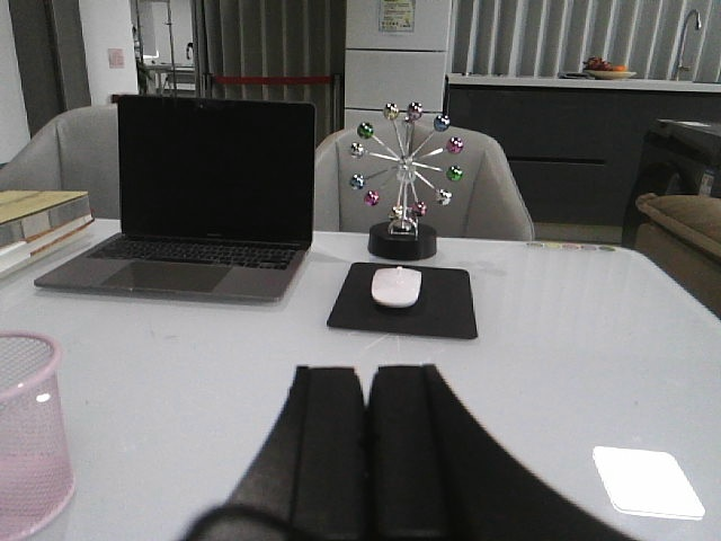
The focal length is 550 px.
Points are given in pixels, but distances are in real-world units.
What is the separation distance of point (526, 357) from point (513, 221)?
429 millimetres

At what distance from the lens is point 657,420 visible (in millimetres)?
458

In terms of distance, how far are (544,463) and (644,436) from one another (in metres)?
0.096

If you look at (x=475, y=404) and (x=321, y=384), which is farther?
(x=475, y=404)

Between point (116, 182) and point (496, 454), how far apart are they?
1299 millimetres

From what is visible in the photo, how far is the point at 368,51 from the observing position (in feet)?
10.200

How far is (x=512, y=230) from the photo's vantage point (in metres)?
0.934

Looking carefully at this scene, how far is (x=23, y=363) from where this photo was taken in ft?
1.207

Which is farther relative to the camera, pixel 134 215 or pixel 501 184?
pixel 501 184

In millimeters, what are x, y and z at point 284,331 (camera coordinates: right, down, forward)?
(-77, 79, 590)

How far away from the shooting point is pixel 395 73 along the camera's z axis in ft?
10.218

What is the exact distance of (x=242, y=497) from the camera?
77 millimetres

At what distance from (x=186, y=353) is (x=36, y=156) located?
0.858 m

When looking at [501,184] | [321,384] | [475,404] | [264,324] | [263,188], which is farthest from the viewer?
[501,184]

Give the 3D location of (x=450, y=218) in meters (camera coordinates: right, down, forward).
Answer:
(0.173, -0.073, 1.029)

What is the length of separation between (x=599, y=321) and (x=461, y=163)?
0.475 meters

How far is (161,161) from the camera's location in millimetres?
837

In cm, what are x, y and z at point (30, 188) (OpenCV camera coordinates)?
(-67.4, -14.2, 115.6)

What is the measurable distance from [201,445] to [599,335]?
0.420m

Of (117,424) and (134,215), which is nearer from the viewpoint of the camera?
(117,424)

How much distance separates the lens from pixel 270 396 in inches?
18.86

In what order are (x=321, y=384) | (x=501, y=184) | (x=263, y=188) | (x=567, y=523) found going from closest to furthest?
(x=567, y=523) < (x=321, y=384) < (x=263, y=188) < (x=501, y=184)

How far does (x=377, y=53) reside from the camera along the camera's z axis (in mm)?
3102
